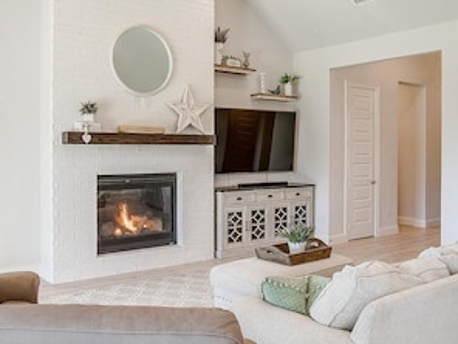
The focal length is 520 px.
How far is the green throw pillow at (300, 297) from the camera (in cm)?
243.9
